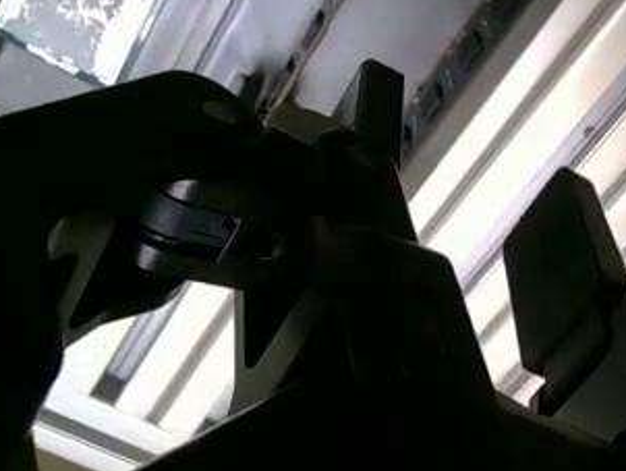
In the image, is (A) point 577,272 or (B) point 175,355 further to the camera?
(B) point 175,355

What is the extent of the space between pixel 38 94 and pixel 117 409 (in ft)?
0.424

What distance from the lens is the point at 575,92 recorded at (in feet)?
0.737

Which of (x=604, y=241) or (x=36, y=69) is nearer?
(x=604, y=241)

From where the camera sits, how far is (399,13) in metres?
0.212

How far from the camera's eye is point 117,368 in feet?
1.007

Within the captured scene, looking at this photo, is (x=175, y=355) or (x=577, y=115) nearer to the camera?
(x=577, y=115)

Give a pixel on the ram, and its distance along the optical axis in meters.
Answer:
(484, 13), 0.207 meters

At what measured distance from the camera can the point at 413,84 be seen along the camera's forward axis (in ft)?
0.731

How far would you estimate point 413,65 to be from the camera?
21.9 cm

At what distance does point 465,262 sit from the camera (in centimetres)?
26.2

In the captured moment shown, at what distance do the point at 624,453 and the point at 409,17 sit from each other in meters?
0.149

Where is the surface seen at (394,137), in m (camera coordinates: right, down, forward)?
(0.013, -0.015, 0.127)

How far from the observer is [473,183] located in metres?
0.246

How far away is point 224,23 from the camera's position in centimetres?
21.9

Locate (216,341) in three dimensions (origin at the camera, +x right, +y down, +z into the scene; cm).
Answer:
(-3.2, 3.6, 29.4)

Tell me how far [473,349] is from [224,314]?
0.680ft

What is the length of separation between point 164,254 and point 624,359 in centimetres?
6.0
